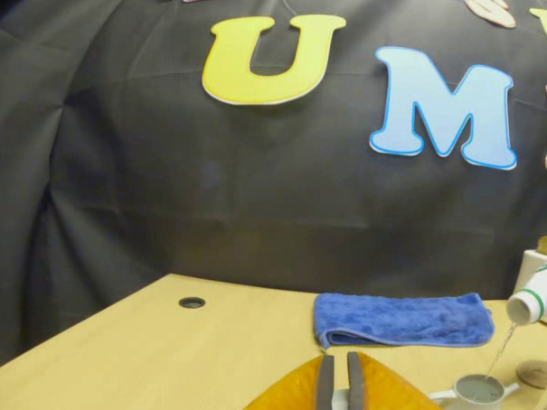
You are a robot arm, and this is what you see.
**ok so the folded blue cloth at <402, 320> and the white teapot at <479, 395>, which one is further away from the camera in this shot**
The folded blue cloth

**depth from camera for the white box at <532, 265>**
49.7 centimeters

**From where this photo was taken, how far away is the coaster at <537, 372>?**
23.5 centimeters

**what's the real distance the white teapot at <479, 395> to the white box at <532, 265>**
52.9 centimeters

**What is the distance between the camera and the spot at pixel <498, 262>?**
58.8 centimeters

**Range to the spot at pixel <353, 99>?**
63.9 centimeters

